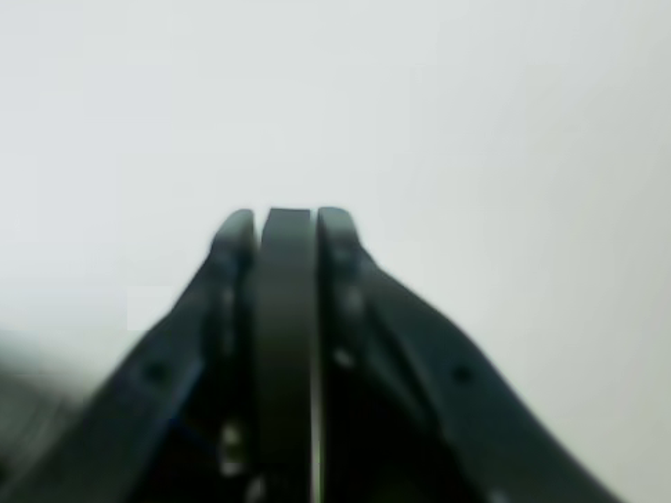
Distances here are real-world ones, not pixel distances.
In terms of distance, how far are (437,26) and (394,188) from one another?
5.8cm

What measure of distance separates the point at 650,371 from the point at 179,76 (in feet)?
0.512

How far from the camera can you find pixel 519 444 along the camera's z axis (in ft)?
0.231

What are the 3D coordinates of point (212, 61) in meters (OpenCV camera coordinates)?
(-0.035, -0.054, 0.221)

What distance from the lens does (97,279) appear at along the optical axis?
0.195m

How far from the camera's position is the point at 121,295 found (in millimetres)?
194

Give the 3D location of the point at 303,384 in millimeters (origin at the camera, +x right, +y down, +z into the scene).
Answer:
(-4, 17, 93)

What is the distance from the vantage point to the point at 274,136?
21.6 cm

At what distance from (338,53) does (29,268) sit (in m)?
0.107

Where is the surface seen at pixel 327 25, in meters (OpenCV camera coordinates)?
(-0.002, -0.067, 0.232)

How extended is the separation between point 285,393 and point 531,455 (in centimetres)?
3.4

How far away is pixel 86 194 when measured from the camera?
0.660 ft

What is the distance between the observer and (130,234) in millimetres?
200

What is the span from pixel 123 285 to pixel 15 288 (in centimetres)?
2.6

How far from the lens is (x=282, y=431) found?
93mm

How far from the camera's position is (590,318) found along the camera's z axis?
0.211m

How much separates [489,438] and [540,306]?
5.72 inches

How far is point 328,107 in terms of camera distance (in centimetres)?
22.2
